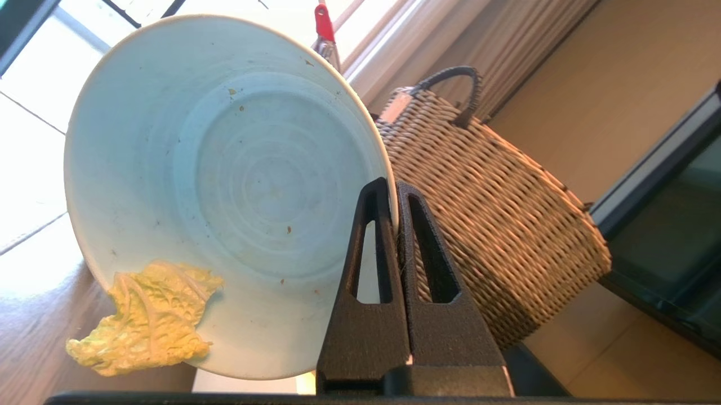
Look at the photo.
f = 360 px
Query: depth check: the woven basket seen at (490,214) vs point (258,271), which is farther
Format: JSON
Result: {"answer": "woven basket seen at (490,214)"}
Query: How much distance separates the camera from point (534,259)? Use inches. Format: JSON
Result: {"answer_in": 17.9}
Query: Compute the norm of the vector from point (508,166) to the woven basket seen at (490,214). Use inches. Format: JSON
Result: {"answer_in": 2.6}
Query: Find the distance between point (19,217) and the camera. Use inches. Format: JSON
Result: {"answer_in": 40.1}
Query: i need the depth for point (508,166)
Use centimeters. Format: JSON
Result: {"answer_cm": 46.3}
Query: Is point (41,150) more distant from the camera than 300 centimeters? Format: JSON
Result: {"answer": false}
